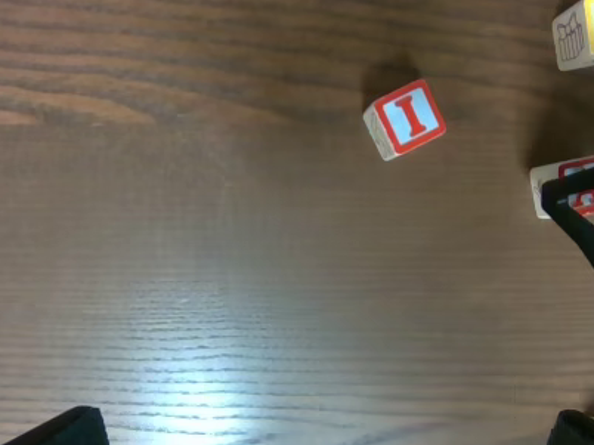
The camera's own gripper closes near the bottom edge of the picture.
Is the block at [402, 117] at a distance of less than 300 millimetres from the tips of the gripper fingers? Yes
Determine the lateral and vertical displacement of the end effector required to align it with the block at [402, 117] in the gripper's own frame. Right: 41 millimetres, up: 32 millimetres
